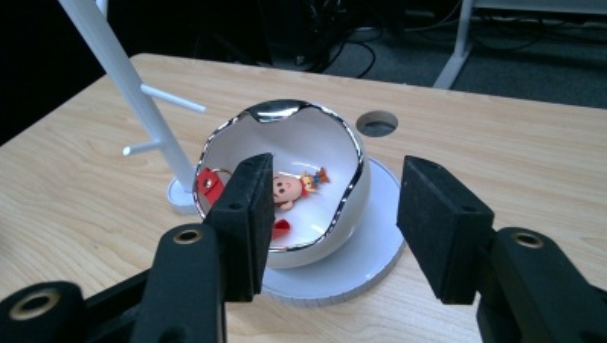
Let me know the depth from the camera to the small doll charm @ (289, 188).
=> 11.7 inches
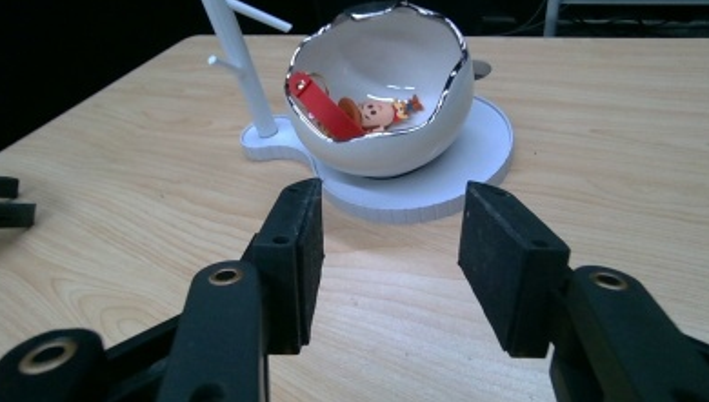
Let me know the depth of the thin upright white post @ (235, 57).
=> 13.1 inches
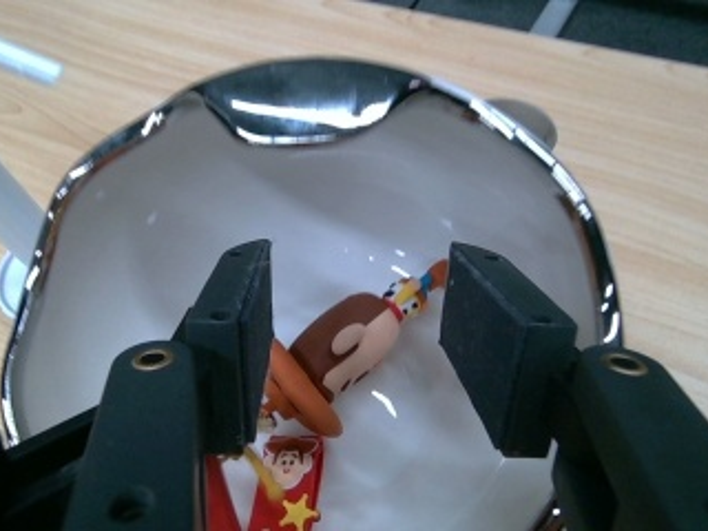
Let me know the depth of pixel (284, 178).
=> 6.2 inches
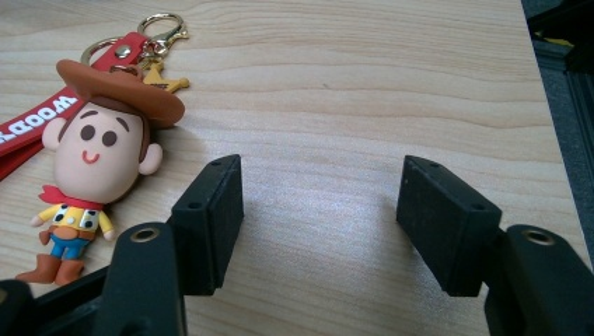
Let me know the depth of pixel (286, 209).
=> 4.3 inches
